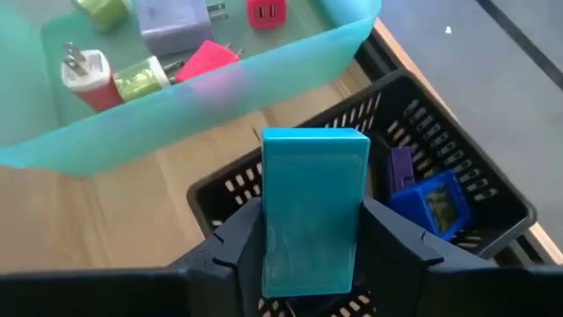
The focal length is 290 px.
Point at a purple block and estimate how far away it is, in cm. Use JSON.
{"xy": [399, 162], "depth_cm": 17.5}
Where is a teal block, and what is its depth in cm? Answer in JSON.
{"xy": [313, 158], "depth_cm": 8.8}
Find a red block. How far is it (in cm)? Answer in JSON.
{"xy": [214, 56], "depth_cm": 20.7}
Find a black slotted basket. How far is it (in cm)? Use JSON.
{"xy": [393, 110], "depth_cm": 19.2}
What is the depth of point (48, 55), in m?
0.248
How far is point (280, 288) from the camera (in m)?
0.099
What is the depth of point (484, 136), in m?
1.126
